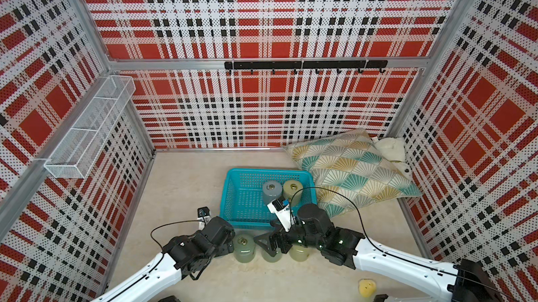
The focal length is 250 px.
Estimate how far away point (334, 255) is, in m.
0.57
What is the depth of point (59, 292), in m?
0.70
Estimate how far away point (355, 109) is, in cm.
111.9
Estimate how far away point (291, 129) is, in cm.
122.3
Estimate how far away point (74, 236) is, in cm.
75.7
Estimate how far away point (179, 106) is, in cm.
109.1
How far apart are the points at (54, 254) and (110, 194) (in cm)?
30.6
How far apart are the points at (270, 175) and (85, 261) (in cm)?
81.6
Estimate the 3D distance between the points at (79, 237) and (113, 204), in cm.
20.1
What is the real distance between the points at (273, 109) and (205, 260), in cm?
76.8
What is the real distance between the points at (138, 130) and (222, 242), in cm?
78.5
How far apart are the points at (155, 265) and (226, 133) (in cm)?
83.2
